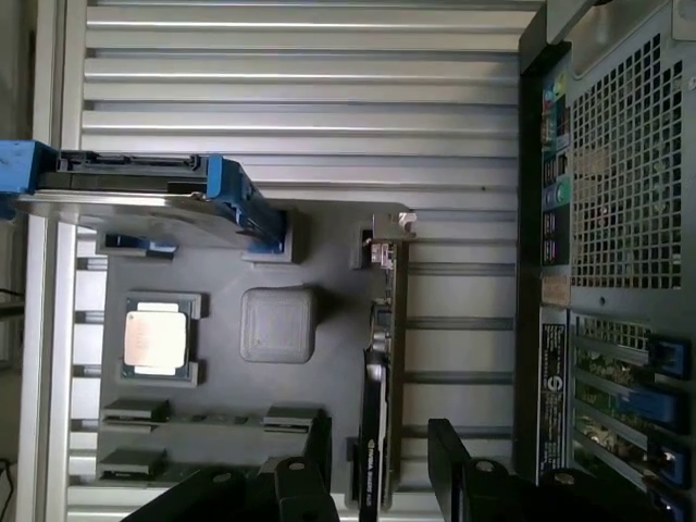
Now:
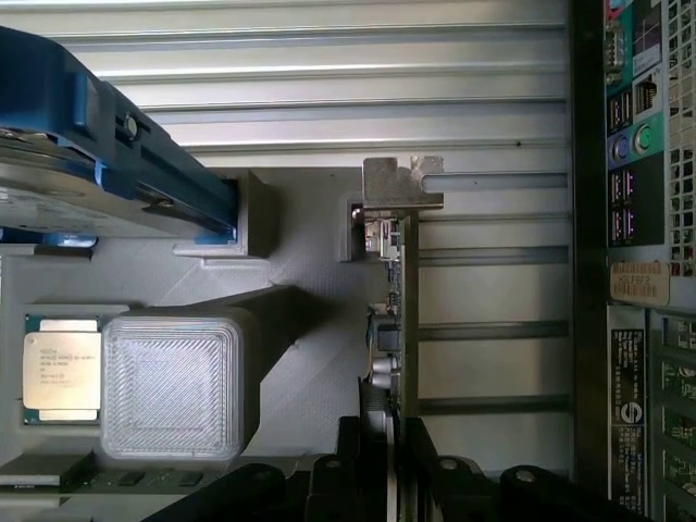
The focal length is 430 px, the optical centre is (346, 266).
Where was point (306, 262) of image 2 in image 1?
[327, 268]
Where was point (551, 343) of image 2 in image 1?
[501, 334]
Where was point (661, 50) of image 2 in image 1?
[570, 137]
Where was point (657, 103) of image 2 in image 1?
[567, 171]
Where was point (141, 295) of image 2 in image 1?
[208, 288]
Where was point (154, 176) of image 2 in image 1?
[255, 215]
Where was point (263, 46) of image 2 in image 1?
[302, 112]
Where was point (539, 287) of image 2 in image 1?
[495, 293]
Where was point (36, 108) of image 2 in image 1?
[230, 192]
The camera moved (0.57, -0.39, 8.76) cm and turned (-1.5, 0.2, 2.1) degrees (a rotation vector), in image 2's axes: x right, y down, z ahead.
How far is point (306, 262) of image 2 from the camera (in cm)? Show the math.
In image 1: (327, 268)
Lens distortion: small
Without the rotation = (327, 268) rotated by (1.5, -0.2, -2.1) degrees = (325, 257)
Disparity in x = 325 - 306 = 19 px
Pixels from centre = 325 - 346 = -21 px
Depth = (focal length × move right - pixels from centre × move ahead) / disparity = (430 × 0.57 - (-21) × 8.76) / 19 = (245.1 - (-183.96)) / 19 = 429.06 / 19 = 22.6 cm
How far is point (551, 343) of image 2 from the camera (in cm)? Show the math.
In image 1: (501, 334)
Lens distortion: small
Without the rotation = (501, 334) rotated by (1.5, -0.2, -2.1) degrees = (501, 317)
Disparity in x = 501 - 551 = -50 px
Pixels from centre = 501 - 346 = 155 px
Depth = (focal length × move right - pixels from centre × move ahead) / disparity = (430 × 0.57 - 155 × 8.76) / (-50) = (245.1 - 1357.8) / (-50) = -1112.7 / (-50) = 22.3 cm
